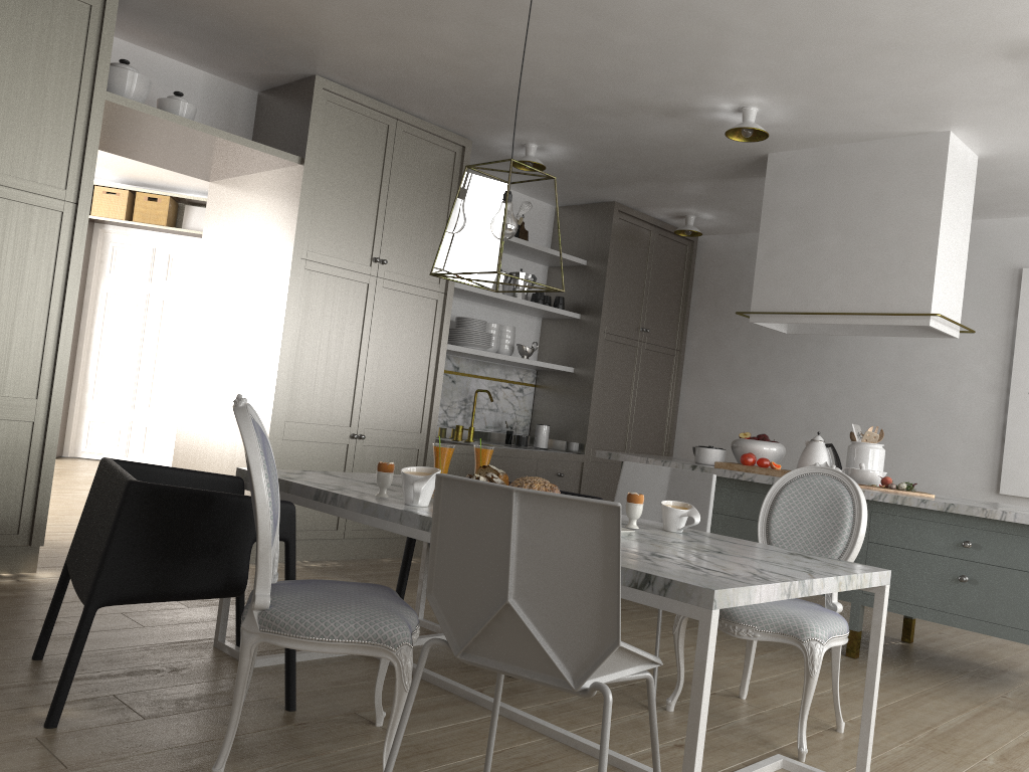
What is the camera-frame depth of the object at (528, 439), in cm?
599.7
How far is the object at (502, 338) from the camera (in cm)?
590.8
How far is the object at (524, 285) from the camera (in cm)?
581.0
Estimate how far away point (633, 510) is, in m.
2.492
